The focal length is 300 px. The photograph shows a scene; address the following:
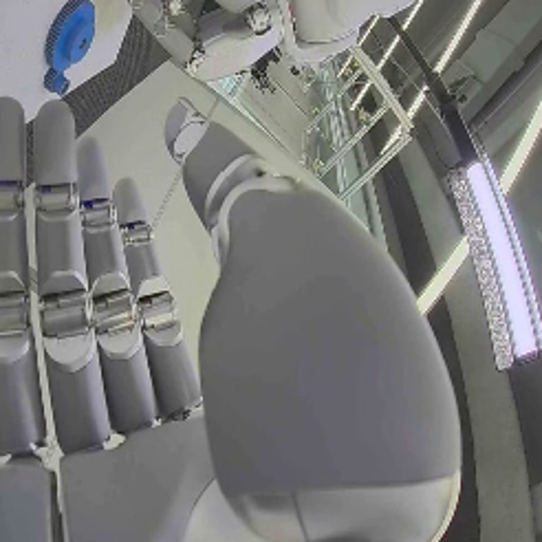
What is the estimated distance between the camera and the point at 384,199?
265.8 centimetres

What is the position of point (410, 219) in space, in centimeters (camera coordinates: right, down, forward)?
(122.1, -33.5, 246.4)

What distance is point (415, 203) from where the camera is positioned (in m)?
2.52

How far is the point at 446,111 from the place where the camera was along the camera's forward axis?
2.098ft

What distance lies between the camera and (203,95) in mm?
1088

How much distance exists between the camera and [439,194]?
7.551 ft

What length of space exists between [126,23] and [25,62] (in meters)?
0.20

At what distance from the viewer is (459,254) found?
1512 mm

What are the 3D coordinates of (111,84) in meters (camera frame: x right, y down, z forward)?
(-0.266, -0.256, 0.418)

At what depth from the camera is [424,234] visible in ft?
7.68

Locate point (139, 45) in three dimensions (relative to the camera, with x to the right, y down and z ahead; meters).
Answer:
(-0.219, -0.318, 0.425)

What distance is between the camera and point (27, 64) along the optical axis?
0.17 meters

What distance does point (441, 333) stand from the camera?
74.83 inches

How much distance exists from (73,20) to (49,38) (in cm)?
2.5
